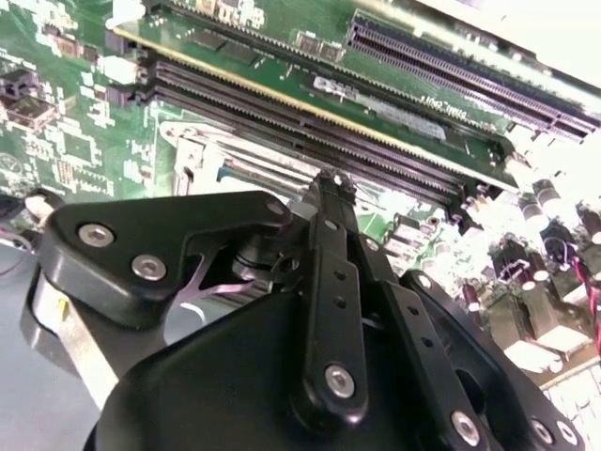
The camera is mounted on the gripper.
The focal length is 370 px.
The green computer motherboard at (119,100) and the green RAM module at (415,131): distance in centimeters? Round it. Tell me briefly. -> Just about 11 centimetres.
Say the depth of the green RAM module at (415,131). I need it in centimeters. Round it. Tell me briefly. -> Estimated at 12 centimetres.
